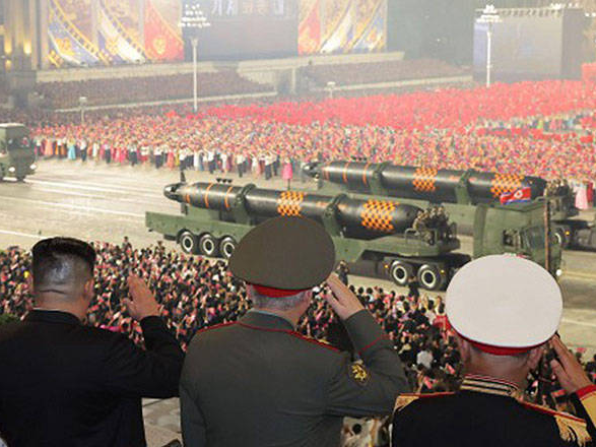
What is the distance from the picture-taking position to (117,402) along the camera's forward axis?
16.5 feet

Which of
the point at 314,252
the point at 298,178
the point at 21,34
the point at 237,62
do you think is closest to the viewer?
the point at 314,252

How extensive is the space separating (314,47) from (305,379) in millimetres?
66782

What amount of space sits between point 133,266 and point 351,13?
53.7 meters

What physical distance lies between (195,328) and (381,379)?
10597mm

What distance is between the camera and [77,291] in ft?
16.5

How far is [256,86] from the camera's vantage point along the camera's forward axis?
67.1 metres

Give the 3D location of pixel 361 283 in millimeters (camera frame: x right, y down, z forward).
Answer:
(1293, 1224, 25069)

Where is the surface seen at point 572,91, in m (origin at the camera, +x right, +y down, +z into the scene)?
(11.82, -5.68, 53.90)

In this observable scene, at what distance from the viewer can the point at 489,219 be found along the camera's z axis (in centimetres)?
2433

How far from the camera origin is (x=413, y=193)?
30153 mm

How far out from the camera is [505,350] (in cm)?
389

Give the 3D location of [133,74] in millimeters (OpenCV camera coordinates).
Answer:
(-8116, -7346, 60506)

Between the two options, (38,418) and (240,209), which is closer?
(38,418)

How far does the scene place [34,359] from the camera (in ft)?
16.3

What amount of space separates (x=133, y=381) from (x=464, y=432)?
1.57m

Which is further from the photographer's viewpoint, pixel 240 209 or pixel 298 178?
pixel 298 178

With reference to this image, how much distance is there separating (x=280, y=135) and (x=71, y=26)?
17.1 m

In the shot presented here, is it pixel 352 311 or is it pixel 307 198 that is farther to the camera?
pixel 307 198

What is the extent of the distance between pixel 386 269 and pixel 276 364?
20.2m

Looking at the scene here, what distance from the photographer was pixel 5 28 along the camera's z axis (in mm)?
52855

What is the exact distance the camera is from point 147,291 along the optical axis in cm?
527

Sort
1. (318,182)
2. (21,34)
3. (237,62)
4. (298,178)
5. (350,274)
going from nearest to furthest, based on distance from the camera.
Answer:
1. (350,274)
2. (318,182)
3. (298,178)
4. (21,34)
5. (237,62)
